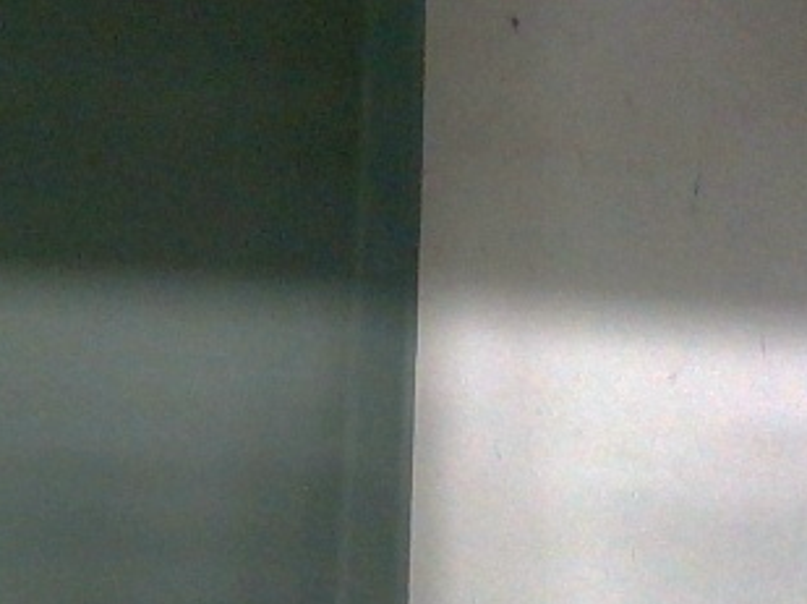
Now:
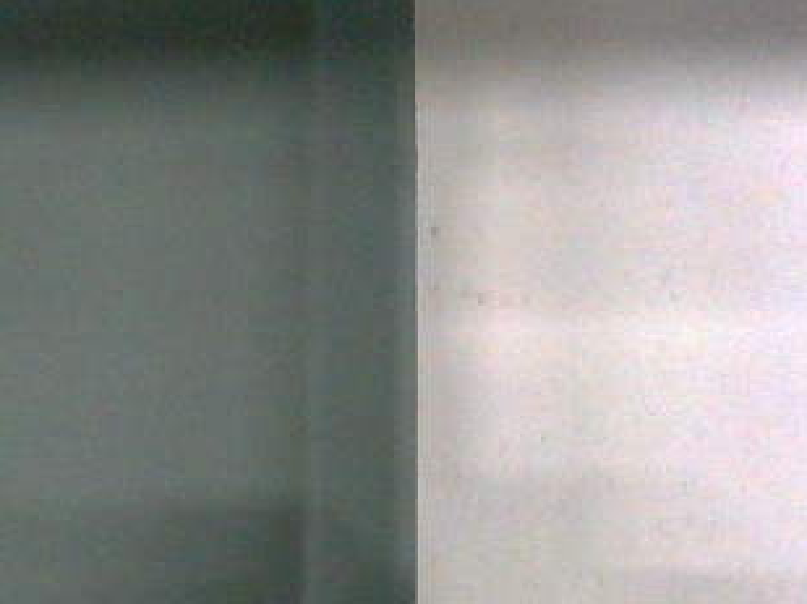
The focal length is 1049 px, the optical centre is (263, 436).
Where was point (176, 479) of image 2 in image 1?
[177, 592]
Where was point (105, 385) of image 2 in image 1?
[139, 527]
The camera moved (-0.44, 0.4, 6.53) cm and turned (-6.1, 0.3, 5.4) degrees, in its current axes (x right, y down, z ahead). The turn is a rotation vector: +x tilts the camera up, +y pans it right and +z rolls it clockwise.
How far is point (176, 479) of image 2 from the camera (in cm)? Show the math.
Same point in image 1: (177, 592)
Lens distortion: small
Corrected for the turn = (177, 592) rotated by (6.1, -0.3, -5.4) degrees = (182, 487)
Disparity in y = 487 − 479 = 8 px, too small to triangulate
Depth by eye ≈ 10.9 cm
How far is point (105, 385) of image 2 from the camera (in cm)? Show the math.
Same point in image 1: (139, 527)
Lens distortion: small
Corrected for the turn = (139, 527) rotated by (6.1, -0.3, -5.4) degrees = (138, 427)
Disparity in y = 427 − 385 = 42 px
Pixels from centre = 427 − 436 = -9 px
Depth = (focal length × move down − pixels from centre × move ahead) / disparity = (1049 × 0.4 − (-9) × 6.53) / 42 = (419.6 − (-58.77)) / 42 = 478.37 / 42 = 11.4 cm
